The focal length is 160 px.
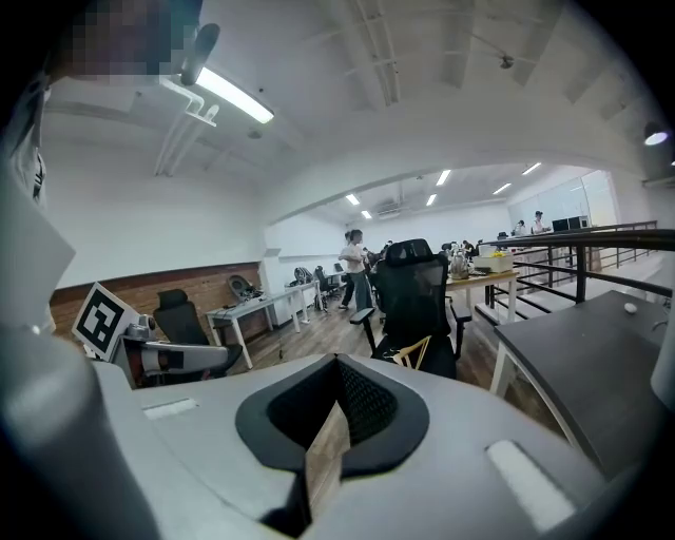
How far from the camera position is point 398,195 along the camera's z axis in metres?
5.39

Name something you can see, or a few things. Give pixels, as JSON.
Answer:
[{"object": "hangers", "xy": [413, 351]}]

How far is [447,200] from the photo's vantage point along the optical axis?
4904 mm

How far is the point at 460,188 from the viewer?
179.10 inches

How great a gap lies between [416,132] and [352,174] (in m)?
1.17

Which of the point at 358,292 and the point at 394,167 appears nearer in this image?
the point at 394,167

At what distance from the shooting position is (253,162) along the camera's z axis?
246.4cm

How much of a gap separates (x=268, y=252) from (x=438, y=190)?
5.99 m

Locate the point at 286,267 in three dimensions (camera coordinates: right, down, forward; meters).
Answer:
(-1.207, -0.140, 3.645)

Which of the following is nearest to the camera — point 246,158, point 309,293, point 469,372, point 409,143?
point 469,372

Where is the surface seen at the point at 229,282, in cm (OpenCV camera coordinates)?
(-179.8, 14.6, 235.2)

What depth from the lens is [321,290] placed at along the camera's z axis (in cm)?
488.5

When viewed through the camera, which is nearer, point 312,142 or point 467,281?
point 467,281

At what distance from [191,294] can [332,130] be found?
11.133 feet

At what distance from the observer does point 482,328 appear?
1486 mm

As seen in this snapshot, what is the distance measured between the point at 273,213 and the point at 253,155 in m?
1.15

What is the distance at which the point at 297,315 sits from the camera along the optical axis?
144.80 inches

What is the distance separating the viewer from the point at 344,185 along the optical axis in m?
2.27
